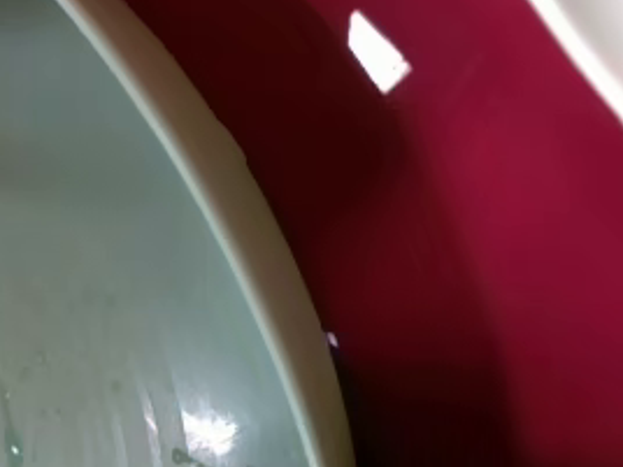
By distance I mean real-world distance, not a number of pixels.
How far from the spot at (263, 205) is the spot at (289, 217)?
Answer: Approximately 3 mm
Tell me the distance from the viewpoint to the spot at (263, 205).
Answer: Approximately 92 mm
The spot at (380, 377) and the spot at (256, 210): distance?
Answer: Approximately 25 mm
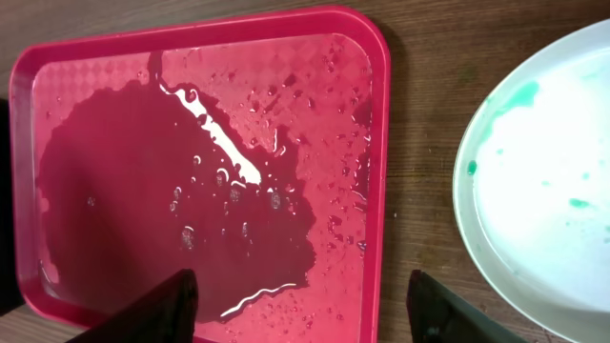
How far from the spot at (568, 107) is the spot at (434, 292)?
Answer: Approximately 188 mm
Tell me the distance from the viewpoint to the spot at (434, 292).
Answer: Approximately 76 mm
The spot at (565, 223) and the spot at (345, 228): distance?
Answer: Approximately 142 mm
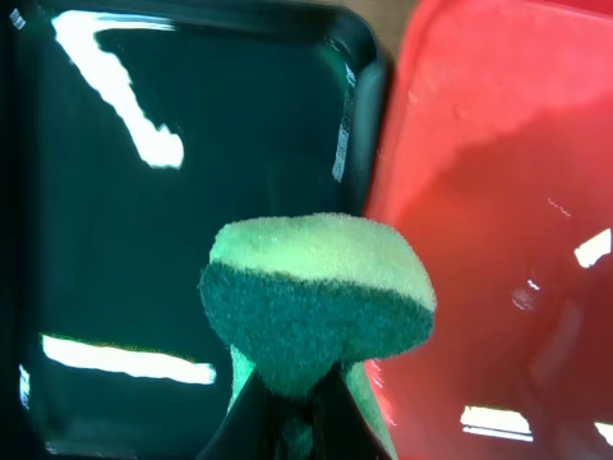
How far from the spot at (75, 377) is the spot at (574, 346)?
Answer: Approximately 303 mm
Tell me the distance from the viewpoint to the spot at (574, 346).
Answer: Approximately 253 mm
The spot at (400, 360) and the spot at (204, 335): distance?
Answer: Approximately 118 mm
